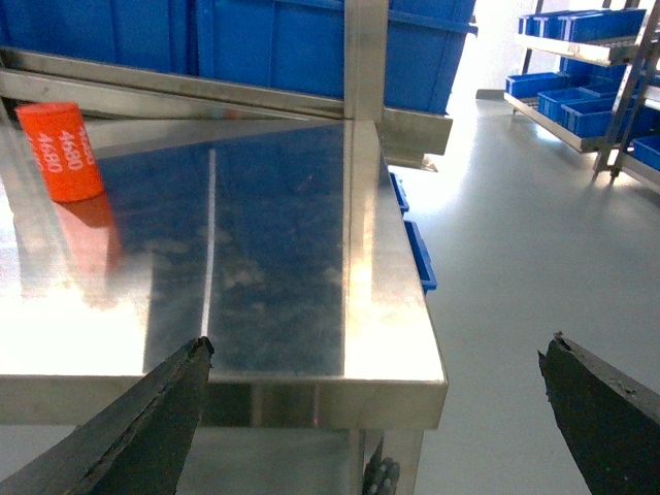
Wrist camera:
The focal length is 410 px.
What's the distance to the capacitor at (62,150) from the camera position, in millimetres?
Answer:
About 372 mm from the camera.
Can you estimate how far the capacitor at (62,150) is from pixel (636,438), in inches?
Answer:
Straight line: 17 in.
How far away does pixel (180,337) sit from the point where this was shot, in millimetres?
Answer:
It's 238 mm away.
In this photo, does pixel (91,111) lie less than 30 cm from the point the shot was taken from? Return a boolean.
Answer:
false
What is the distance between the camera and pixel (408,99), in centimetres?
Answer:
That's 76 cm.
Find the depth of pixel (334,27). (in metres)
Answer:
That's 0.69 m.
